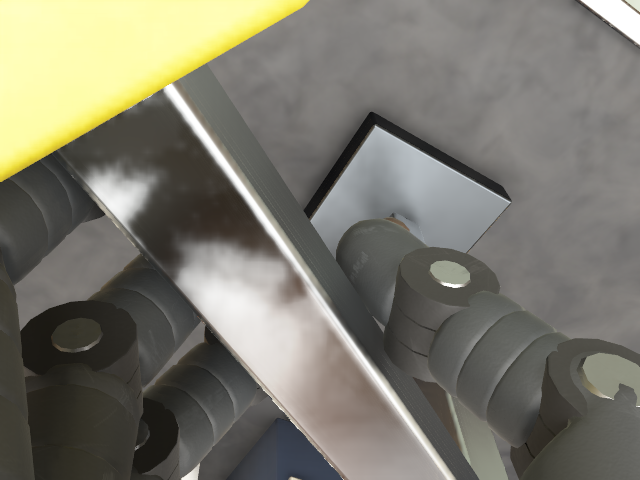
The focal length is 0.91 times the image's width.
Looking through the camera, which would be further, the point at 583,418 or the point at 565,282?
the point at 565,282

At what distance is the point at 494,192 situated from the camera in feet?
1.12

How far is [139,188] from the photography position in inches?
3.37

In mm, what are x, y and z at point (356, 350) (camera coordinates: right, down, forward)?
(7, 20, 107)

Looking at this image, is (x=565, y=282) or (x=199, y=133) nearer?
(x=199, y=133)

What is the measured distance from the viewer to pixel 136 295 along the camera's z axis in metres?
0.10

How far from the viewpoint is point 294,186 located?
1.161 feet

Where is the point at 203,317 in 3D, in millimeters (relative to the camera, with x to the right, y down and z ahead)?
(-20, 13, 100)

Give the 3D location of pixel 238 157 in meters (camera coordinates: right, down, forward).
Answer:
(-0.012, -0.012, 0.088)

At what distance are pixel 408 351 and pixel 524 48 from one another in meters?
0.25

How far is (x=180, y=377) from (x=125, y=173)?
0.157 ft

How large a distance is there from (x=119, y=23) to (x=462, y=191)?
315 mm

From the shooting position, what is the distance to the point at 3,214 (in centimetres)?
7.9

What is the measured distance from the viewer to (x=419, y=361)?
0.368ft

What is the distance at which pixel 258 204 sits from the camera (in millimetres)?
89

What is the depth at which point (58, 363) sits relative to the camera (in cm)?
8.4

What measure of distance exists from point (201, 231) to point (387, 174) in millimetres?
249

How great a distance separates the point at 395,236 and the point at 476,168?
0.815 ft

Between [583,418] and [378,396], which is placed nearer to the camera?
[583,418]

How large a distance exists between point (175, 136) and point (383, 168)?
0.25 m

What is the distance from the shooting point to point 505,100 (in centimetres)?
33.0

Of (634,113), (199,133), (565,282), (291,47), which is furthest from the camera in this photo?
(565,282)

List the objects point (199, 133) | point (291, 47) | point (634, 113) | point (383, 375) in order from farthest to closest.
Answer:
1. point (634, 113)
2. point (291, 47)
3. point (383, 375)
4. point (199, 133)
